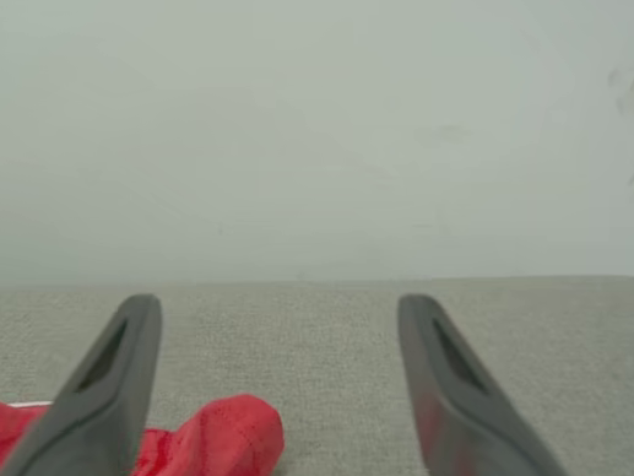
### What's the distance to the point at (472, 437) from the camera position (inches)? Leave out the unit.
3.0

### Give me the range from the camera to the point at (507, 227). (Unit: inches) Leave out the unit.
25.1

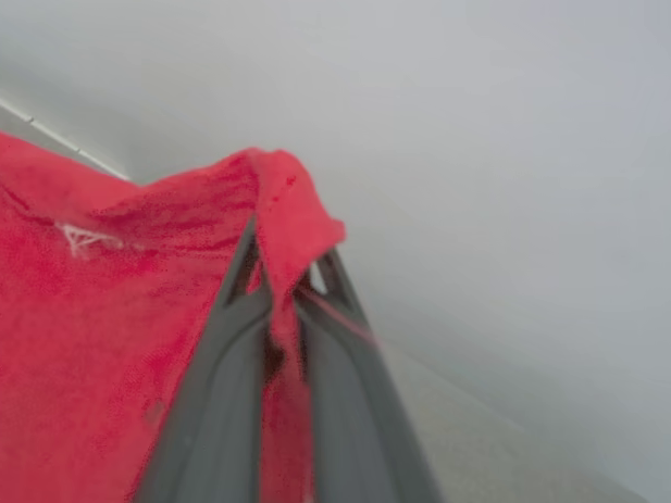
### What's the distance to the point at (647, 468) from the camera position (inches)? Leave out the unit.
24.4

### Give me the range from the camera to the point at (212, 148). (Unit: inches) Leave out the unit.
22.2

